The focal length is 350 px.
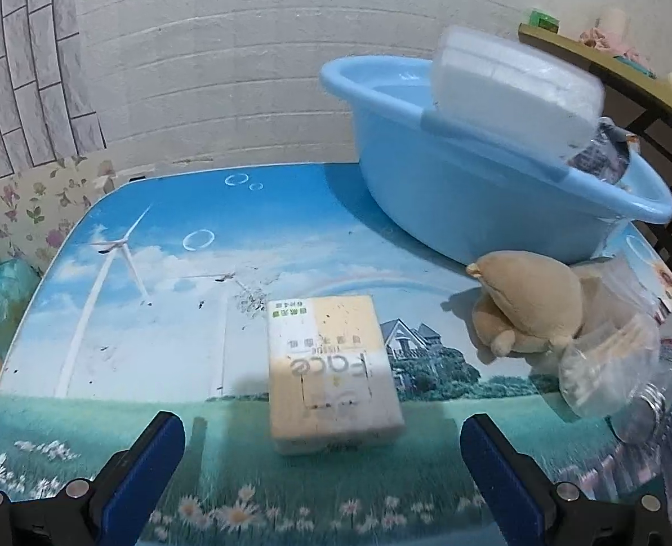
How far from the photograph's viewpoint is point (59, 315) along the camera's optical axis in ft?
0.527

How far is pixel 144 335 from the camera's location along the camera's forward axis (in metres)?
0.156

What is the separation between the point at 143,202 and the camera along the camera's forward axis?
24.9 cm

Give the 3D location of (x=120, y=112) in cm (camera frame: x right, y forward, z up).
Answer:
(-43.5, 56.1, 34.9)

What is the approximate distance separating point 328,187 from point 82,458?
239mm

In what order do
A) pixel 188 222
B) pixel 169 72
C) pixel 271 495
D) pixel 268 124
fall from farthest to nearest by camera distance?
pixel 268 124, pixel 169 72, pixel 188 222, pixel 271 495

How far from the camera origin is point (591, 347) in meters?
0.122

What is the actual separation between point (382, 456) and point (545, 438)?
81 mm

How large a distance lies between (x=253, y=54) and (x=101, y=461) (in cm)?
67.2

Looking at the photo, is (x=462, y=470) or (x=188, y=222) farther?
(x=188, y=222)

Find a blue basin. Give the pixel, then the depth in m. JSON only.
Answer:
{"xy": [476, 189], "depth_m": 0.149}

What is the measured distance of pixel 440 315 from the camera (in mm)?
176

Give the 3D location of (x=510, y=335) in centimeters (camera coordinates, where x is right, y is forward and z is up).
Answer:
(7.9, 14.1, -2.6)

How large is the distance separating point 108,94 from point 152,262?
1.965 feet

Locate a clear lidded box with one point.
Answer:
(510, 87)

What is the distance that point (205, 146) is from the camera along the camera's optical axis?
669 mm

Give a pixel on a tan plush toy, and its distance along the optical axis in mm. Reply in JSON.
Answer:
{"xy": [527, 301], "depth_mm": 132}

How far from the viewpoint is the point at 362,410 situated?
0.114m

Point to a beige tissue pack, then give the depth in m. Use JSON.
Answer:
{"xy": [330, 374], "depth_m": 0.122}

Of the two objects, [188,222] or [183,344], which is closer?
[183,344]

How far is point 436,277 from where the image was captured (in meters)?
0.198
